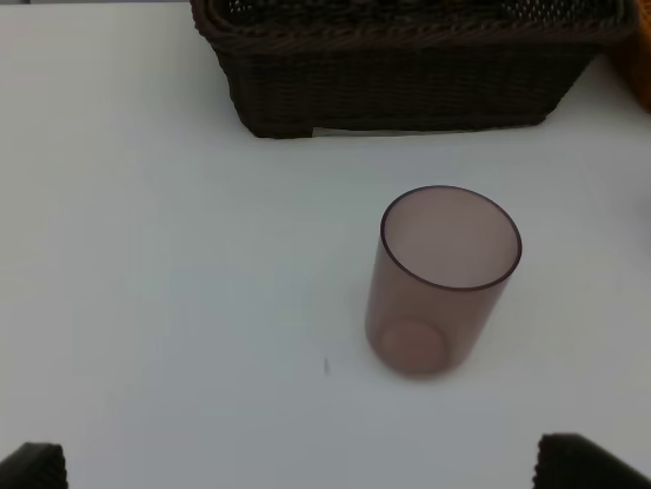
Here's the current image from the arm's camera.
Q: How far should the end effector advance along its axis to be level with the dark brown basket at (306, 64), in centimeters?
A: About 38.5 centimeters.
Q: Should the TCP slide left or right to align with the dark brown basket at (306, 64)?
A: Right.
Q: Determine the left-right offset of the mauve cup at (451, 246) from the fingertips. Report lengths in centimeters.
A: Right 9.1 centimeters.
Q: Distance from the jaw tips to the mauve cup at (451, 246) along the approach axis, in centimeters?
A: About 26.4 centimeters.
